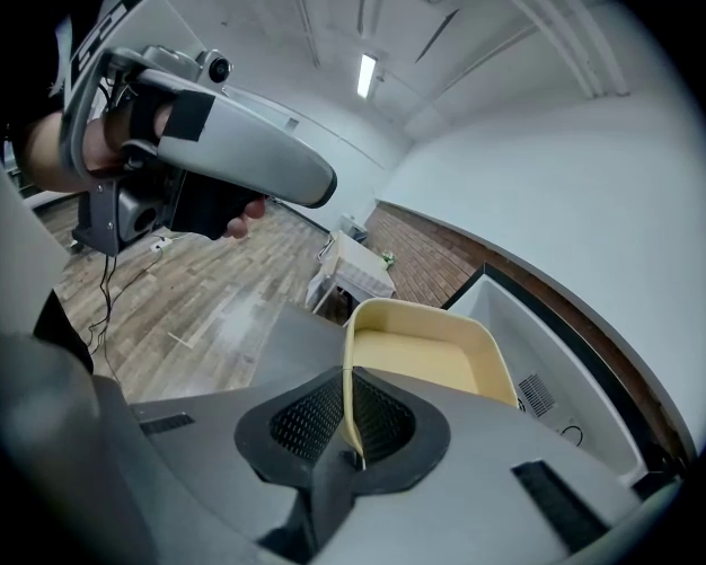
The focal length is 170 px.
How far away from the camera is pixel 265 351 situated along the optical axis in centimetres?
41.5

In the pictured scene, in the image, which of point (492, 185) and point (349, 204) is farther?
point (349, 204)

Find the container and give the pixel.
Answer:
(427, 360)

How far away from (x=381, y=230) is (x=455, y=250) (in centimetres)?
165.9

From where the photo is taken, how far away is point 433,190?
150.2cm

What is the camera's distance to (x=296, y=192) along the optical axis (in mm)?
70

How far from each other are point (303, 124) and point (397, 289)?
13.880 feet

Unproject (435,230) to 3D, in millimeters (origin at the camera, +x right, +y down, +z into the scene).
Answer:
(734, -459, 1386)

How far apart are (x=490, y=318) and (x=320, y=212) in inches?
162.64

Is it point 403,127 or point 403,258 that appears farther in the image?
point 403,127

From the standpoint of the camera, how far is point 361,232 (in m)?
2.929

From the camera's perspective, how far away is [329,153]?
331.4 centimetres

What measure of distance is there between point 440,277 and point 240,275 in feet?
5.772

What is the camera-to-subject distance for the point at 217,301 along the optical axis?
1152 millimetres

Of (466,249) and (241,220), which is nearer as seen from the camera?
(241,220)

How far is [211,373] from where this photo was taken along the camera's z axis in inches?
30.71

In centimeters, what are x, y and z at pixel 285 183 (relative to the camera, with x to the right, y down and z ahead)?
(-3.0, -4.4, 6.6)

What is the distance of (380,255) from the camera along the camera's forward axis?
7.083ft
